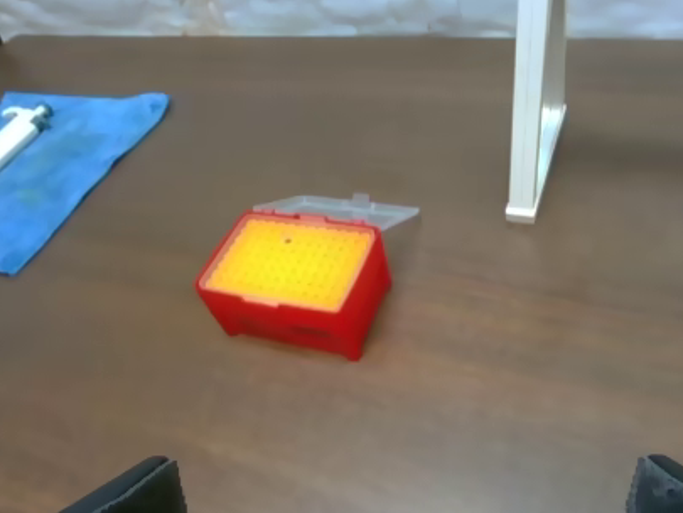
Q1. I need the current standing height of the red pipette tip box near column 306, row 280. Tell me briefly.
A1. The red pipette tip box near column 306, row 280 rises 59mm from the table.

